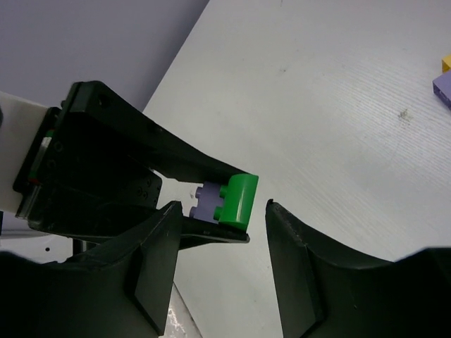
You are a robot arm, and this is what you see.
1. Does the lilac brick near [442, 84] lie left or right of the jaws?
Right
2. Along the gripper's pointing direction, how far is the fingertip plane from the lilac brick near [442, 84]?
6.8 inches
